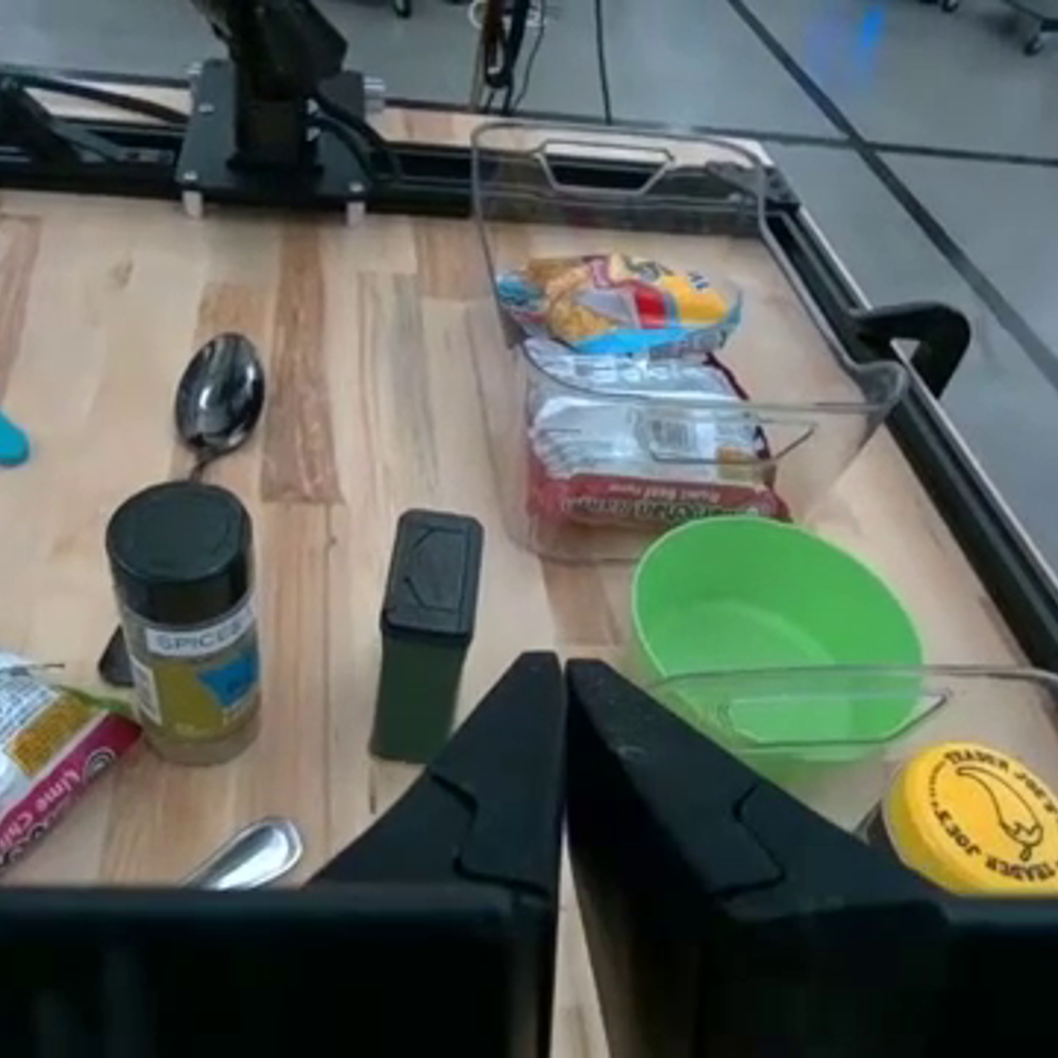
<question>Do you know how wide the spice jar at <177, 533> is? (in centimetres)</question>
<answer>Close to 4.2 centimetres.</answer>
